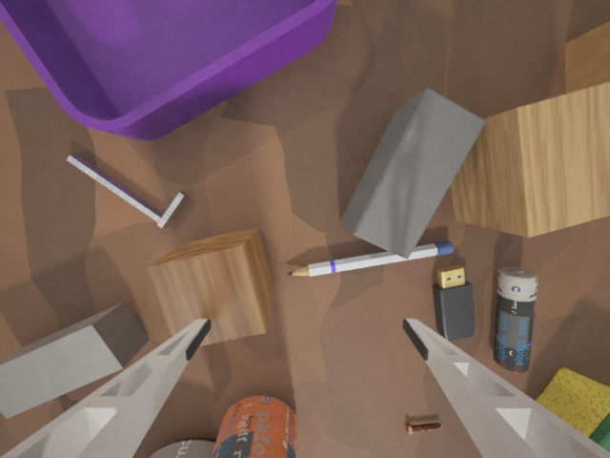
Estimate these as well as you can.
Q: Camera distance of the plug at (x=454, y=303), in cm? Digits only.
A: 14.7
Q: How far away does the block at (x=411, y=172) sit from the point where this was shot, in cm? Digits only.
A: 10.5
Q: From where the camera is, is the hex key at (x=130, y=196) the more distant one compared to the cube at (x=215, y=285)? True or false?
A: true
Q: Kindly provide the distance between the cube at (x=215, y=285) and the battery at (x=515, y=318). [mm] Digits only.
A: 175
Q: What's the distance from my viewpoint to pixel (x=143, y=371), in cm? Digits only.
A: 7.6
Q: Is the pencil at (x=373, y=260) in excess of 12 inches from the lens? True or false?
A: false
